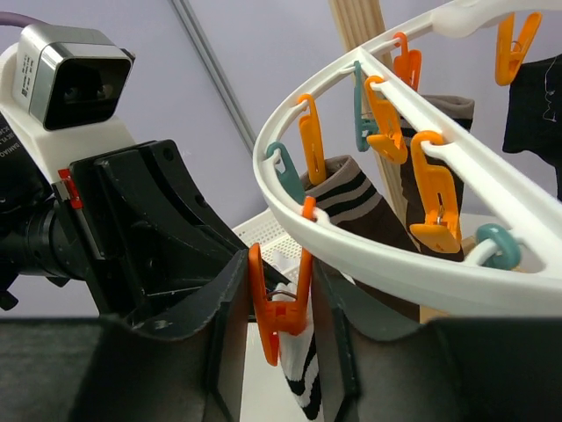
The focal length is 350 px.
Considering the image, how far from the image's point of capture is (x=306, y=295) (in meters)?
0.135

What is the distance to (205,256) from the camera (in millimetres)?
174

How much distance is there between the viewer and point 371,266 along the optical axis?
0.100m

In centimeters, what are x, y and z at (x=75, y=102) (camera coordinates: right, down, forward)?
(-9.9, -5.3, 16.1)

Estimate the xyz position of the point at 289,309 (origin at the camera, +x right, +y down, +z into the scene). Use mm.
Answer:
(2, 38, 139)

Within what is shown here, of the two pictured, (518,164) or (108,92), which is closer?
(108,92)

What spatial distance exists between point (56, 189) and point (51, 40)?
6.5cm

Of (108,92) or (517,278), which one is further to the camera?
(108,92)

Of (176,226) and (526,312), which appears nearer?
(526,312)

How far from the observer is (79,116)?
0.169 metres

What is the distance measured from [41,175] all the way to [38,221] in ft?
0.096

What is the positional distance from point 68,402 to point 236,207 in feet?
3.285

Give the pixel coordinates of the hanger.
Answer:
(369,264)

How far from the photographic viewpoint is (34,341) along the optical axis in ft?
0.112

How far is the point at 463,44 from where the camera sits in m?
0.526

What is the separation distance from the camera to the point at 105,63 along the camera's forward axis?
0.160 meters

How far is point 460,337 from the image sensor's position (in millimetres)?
38

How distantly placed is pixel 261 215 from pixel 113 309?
69.1 centimetres
